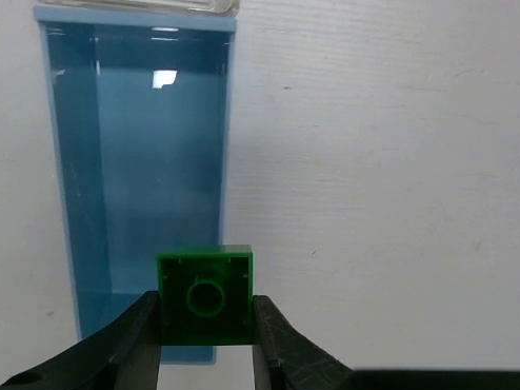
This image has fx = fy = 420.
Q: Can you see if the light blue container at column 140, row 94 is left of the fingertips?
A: yes
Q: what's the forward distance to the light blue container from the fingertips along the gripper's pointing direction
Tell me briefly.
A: Estimated 0.133 metres.
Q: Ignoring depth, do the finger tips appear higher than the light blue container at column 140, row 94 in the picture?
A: No.
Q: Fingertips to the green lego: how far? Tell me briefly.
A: 0.009 metres, roughly.
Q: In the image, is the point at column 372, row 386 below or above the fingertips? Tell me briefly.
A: In the image, the point at column 372, row 386 is below the fingertips.
